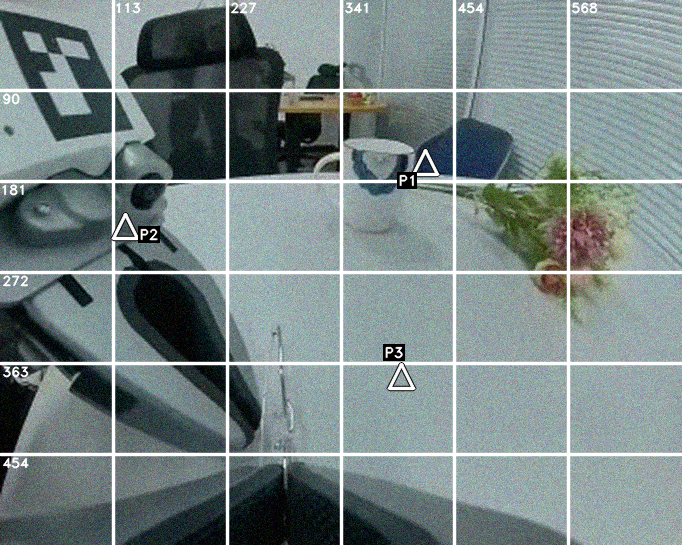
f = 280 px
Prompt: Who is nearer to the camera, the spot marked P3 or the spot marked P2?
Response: The spot marked P2.

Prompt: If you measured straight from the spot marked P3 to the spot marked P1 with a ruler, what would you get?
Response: 1148 mm.

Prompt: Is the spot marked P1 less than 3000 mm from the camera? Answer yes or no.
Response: Yes.

